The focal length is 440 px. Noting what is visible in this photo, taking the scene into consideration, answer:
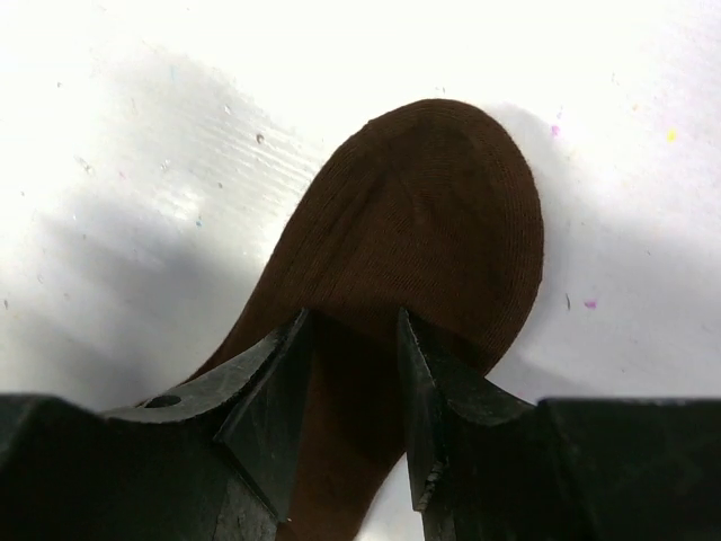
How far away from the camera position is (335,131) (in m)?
0.149

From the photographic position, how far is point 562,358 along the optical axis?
0.467ft

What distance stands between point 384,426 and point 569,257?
3.31 inches

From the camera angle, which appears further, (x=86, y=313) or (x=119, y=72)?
(x=86, y=313)

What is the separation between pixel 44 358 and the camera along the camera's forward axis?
195mm

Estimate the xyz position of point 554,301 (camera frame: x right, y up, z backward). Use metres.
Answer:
(0.059, -0.011, -0.140)

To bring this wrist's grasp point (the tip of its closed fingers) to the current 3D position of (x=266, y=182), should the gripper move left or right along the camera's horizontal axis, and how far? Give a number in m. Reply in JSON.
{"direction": "left", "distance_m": 0.031}

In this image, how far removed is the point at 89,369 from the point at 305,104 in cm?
14.6

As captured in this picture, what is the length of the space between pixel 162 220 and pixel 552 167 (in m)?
0.140

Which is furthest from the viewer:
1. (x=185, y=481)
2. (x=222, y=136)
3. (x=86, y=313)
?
(x=86, y=313)

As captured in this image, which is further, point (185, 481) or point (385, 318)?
point (385, 318)

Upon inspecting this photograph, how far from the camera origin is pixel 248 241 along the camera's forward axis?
16.2cm

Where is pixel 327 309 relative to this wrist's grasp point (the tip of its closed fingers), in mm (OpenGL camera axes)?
(-9, 4, -3)

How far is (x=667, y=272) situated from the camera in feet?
0.430

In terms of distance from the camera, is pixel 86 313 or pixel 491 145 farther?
pixel 86 313

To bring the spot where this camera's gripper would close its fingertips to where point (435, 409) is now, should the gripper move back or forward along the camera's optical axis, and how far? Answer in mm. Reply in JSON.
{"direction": "back", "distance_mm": 74}

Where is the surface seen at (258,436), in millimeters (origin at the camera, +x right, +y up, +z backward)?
(-21, -32, -84)

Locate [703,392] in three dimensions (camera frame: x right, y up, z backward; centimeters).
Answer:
(10.2, -3.8, -13.4)

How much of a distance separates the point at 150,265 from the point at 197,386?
106mm

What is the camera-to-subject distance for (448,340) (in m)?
0.145

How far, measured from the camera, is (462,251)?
0.140m

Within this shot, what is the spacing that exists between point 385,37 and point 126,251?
12.7cm

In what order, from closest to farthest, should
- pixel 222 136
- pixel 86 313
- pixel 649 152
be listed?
pixel 649 152, pixel 222 136, pixel 86 313

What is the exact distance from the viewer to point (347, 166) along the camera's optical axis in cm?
14.4

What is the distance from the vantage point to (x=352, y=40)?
14.3 cm

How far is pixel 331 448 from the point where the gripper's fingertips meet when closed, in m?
0.049
